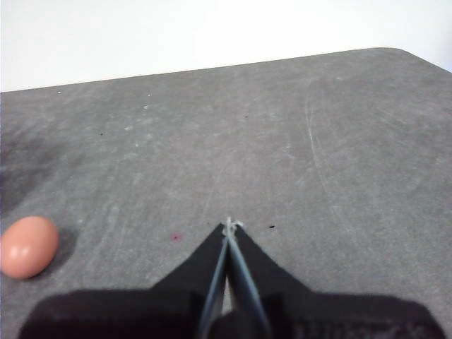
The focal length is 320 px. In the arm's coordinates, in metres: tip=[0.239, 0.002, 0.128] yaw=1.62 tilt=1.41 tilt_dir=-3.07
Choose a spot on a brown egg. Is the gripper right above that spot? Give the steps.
Brown egg: pixel (30, 239)
Going straight down, the gripper lands: below the picture
Offset right in the picture ~ -0.172 m
Offset up in the picture ~ 0.104 m
Picture right, in the arm's axes = (cos(yaw), sin(yaw)) = (cos(1.62), sin(1.62)) = (-0.049, 0.999)
Picture up, in the arm's axes = (-sin(yaw), cos(yaw)) = (-0.999, -0.049)
Move = offset right * picture right + offset up * picture up = -0.172 * (-0.049, 0.999) + 0.104 * (-0.999, -0.049) = (-0.095, -0.177) m
Goal = tip + move = (0.239, 0.002) + (-0.095, -0.177) = (0.144, -0.175) m
Length of the move = sqrt((-0.095)**2 + (-0.177)**2) = 0.201 m
Lined up (within 0.02 m)? 0.201 >= 0.02, so no
